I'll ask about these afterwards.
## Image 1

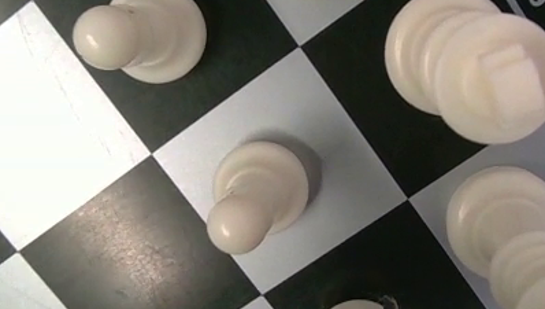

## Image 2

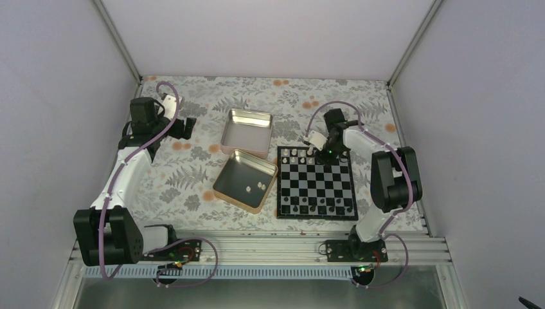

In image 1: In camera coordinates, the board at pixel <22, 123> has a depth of 0.11 m.
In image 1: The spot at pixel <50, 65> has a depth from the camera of 0.10 m.
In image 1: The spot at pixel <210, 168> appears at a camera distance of 0.10 m.
